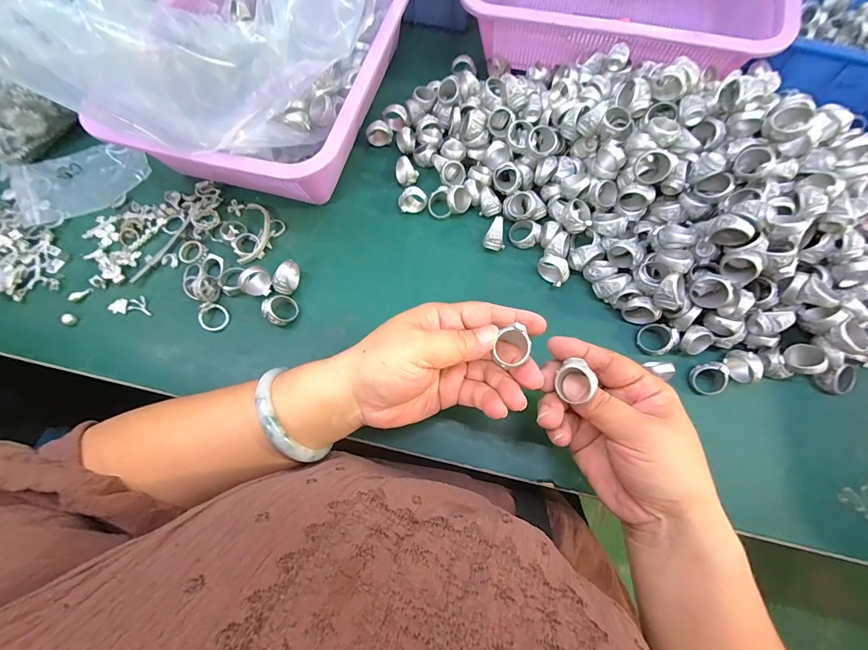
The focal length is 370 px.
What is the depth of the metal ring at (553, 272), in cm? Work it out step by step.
Edge pixels: (553, 254), (553, 286)
True span ~ 2.8 cm
Span in pixels = 286 - 254 = 32 px
Distance from the camera = focal length * true span / span in pixels = 370 * 2.8 / 32 = 32.4 cm
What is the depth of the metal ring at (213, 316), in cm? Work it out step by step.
Edge pixels: (197, 317), (230, 317)
True span ~ 2.8 cm
Span in pixels = 230 - 197 = 33 px
Distance from the camera = focal length * true span / span in pixels = 370 * 2.8 / 33 = 31.4 cm
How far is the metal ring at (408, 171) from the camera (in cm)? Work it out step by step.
Edge pixels: (398, 158), (415, 182)
True span ~ 2.9 cm
Span in pixels = sqrt((415 - 398)**2 + (182 - 158)**2) = 29 px
Distance from the camera = focal length * true span / span in pixels = 370 * 2.9 / 29 = 37.0 cm
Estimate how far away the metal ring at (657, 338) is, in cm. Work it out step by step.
Edge pixels: (635, 339), (679, 339)
True span ~ 3.7 cm
Span in pixels = 679 - 635 = 44 px
Distance from the camera = focal length * true span / span in pixels = 370 * 3.7 / 44 = 31.1 cm
